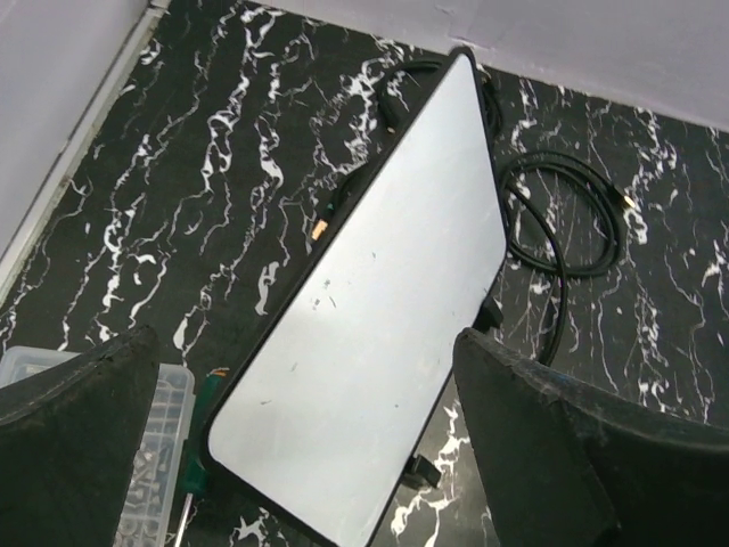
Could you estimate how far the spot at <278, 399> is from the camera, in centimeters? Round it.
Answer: 23
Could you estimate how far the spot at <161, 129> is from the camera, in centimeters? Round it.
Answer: 48
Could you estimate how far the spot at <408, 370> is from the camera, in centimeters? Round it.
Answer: 34
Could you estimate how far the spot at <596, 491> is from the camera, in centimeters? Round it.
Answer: 8
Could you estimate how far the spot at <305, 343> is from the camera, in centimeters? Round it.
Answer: 24
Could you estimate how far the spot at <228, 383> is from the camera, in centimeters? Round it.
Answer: 21
